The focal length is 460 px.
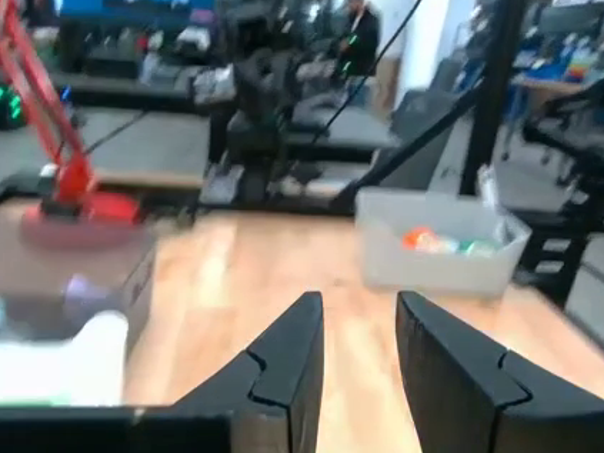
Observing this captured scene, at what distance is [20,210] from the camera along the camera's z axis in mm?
659

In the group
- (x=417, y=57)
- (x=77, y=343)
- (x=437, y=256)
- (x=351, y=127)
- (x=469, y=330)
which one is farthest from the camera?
(x=417, y=57)

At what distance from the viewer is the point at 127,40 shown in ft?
3.60

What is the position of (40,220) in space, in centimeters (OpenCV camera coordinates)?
(-24.3, -0.5, 43.5)

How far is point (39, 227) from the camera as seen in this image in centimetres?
43.6

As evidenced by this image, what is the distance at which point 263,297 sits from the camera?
50.2 centimetres

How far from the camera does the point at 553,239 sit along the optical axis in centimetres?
79.8

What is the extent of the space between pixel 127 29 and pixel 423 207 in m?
0.86

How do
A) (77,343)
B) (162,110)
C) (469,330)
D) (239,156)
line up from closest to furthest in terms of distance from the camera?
(469,330) < (77,343) < (239,156) < (162,110)

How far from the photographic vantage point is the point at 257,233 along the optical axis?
665 mm

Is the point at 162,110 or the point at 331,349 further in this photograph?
the point at 162,110

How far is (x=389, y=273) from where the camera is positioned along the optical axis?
533mm

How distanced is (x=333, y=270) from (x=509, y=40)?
43.6 cm

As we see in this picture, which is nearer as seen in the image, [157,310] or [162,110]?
[157,310]

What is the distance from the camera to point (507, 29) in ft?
2.20

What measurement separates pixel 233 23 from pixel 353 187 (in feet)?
1.05

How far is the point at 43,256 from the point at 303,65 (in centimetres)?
35.0

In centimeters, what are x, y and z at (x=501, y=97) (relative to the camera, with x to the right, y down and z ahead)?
(31.0, -19.9, 70.5)

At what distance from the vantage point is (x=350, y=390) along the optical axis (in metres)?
0.38

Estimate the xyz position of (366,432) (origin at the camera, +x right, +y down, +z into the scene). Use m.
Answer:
(0.048, 0.151, 0.338)

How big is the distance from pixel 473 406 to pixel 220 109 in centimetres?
54.6

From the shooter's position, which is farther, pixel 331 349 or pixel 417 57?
pixel 417 57

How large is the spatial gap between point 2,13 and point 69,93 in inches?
19.46
